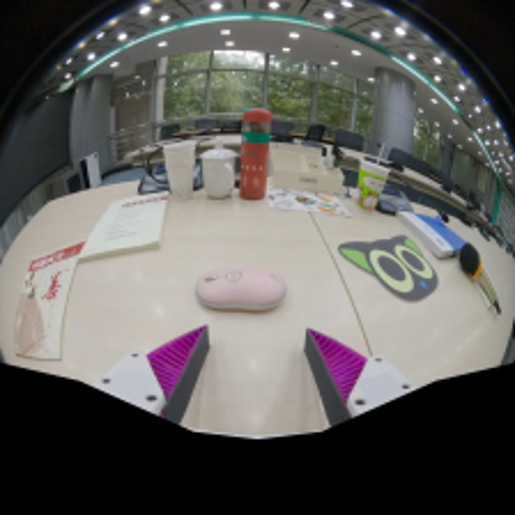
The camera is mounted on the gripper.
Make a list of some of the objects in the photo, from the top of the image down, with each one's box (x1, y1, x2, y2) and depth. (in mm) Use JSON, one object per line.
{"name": "red thermos bottle", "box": [239, 108, 271, 200], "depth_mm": 364}
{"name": "clear plastic cup", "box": [163, 140, 195, 200], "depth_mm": 391}
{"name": "white ceramic mug", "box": [200, 140, 237, 198], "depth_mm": 407}
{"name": "beige storage box", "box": [269, 143, 343, 195], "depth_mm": 565}
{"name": "clear plastic cup", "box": [356, 159, 389, 212], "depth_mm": 415}
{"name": "sticker sheet", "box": [267, 189, 352, 216], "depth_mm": 492}
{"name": "white paper notepad", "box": [78, 193, 170, 260], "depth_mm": 346}
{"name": "cat-shaped mouse pad", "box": [338, 235, 439, 301], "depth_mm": 308}

